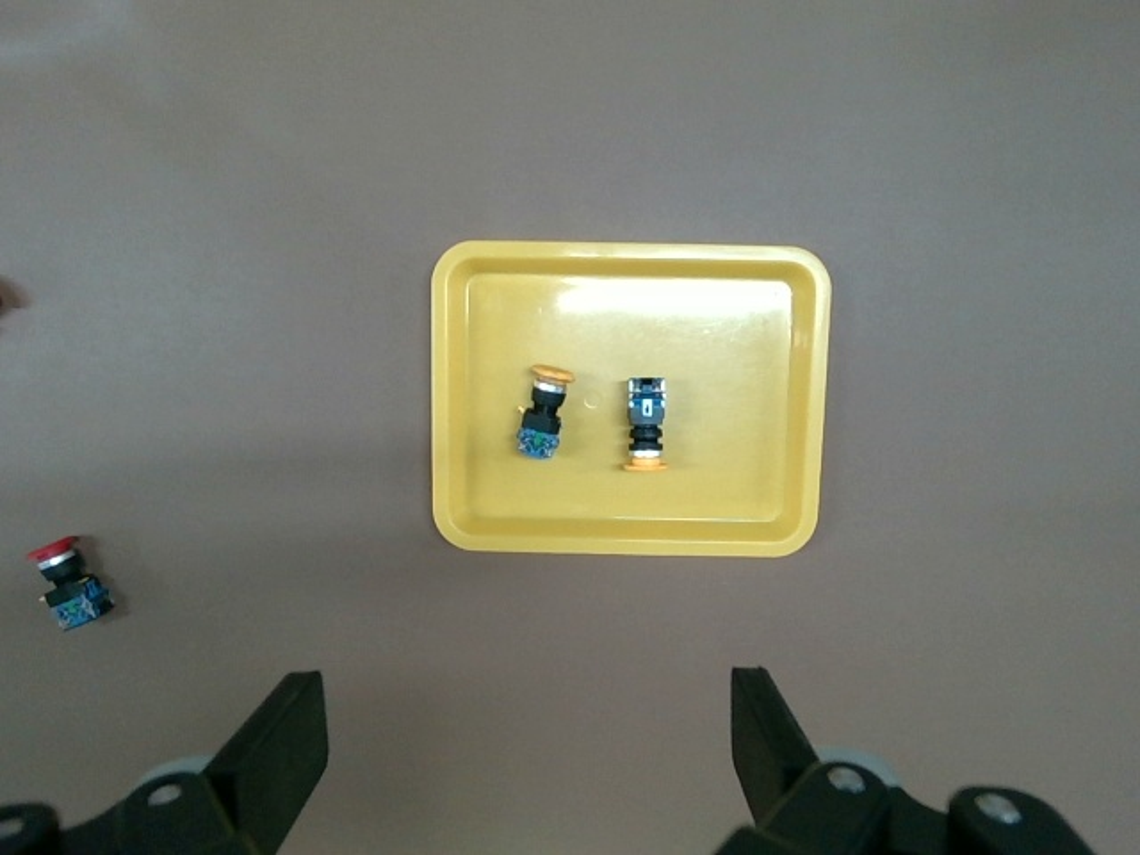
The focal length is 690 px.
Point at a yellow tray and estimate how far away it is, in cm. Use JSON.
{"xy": [725, 321], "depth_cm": 60.0}
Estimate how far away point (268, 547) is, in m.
0.632
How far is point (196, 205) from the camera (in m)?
0.599
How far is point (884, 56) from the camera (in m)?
0.570
